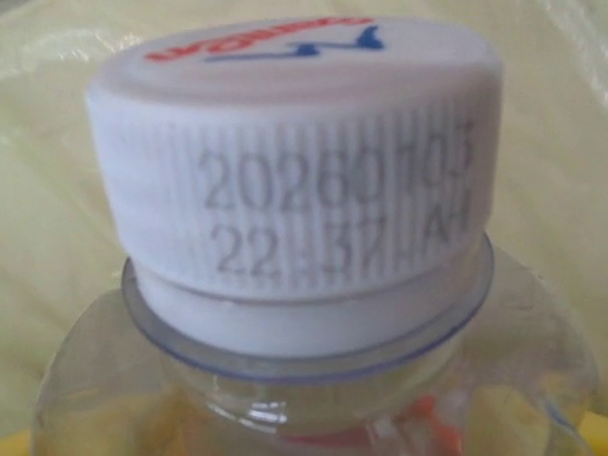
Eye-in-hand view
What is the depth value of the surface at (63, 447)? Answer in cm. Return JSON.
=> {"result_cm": 7.1}
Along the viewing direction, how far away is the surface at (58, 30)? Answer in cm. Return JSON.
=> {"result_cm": 11.6}
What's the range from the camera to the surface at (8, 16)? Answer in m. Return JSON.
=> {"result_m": 0.112}
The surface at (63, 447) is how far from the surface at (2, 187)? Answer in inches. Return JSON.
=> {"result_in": 3.5}
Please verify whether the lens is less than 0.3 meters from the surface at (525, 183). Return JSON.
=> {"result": true}
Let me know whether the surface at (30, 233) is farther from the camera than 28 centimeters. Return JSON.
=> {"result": false}
